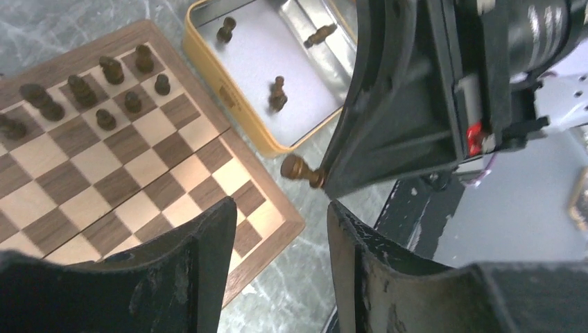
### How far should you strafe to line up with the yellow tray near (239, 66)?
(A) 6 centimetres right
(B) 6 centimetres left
(B)

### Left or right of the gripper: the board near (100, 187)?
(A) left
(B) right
(A)

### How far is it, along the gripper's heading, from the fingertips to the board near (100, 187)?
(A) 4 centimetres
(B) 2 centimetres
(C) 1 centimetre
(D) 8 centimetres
(D)

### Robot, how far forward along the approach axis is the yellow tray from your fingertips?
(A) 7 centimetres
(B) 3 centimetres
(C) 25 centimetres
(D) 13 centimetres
(C)

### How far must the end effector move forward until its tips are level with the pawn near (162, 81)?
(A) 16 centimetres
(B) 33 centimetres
(A)

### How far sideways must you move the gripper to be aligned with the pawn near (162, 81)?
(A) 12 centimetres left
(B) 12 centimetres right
(A)

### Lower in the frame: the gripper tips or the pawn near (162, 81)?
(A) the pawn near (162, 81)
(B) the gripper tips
(B)

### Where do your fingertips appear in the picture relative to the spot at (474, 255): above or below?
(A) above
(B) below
(A)

